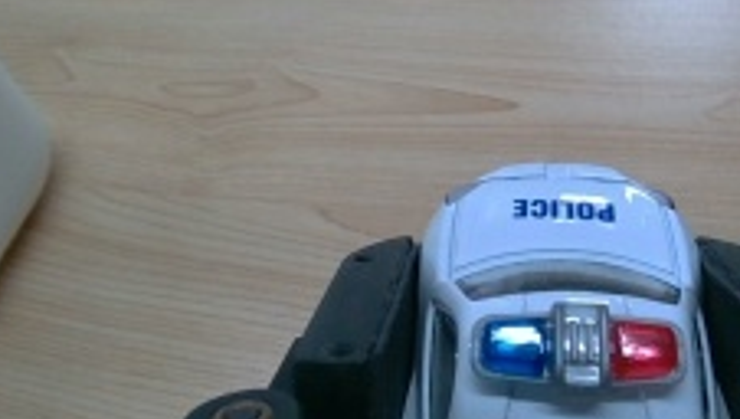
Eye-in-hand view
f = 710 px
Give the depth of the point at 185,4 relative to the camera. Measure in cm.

31.3 centimetres

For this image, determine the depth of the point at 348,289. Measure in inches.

3.3 inches

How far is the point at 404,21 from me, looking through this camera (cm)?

28.0 centimetres

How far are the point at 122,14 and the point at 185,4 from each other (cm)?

2.6 centimetres

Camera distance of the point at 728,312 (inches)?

3.0 inches

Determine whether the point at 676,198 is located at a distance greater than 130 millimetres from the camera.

Yes

